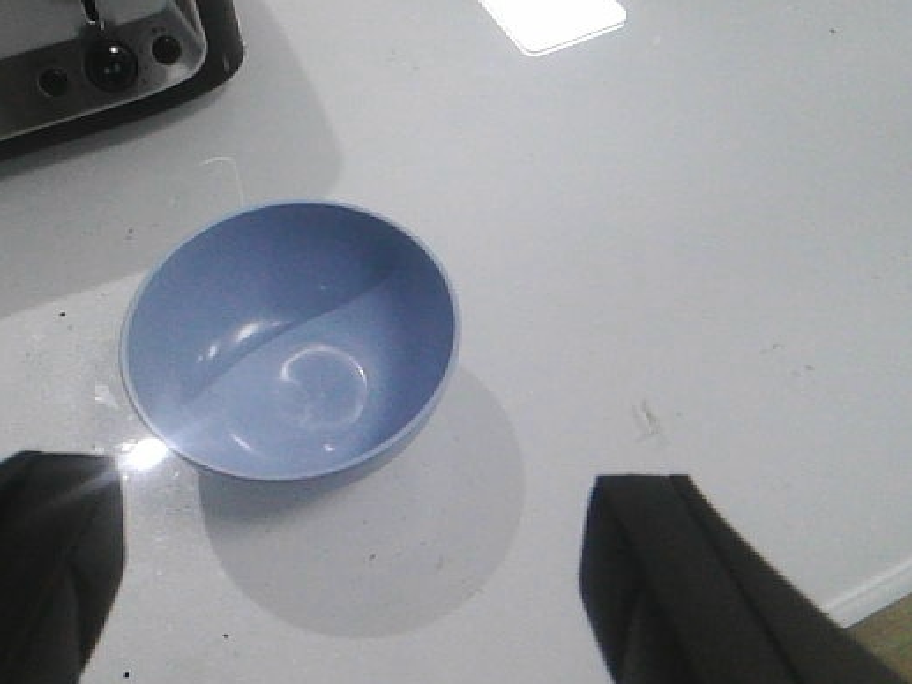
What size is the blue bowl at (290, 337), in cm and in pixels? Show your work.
Physical span ≈ 13.1 cm
Opposite edges: (122, 342), (456, 342)
Span in the image = 456 - 122 = 334 px
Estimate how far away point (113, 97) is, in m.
0.459
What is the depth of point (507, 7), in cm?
53.6
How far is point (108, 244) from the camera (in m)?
0.445
